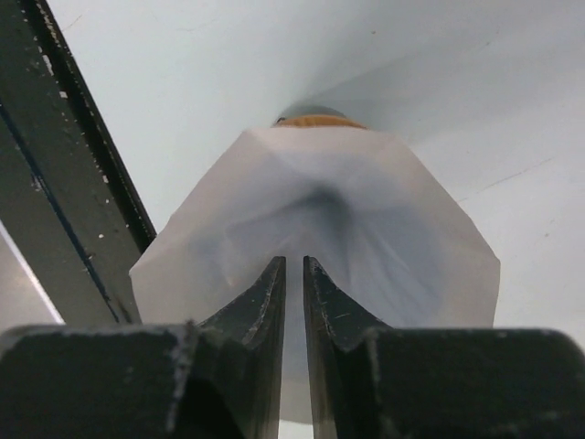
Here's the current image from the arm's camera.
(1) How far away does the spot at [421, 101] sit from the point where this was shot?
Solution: about 0.289 metres
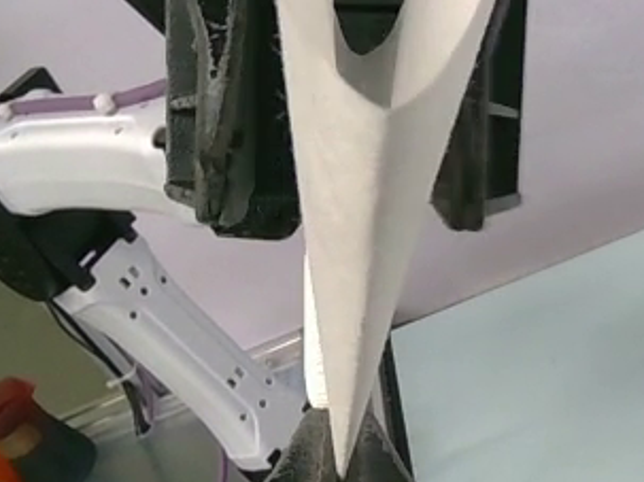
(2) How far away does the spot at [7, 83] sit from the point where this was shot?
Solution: about 0.809 metres
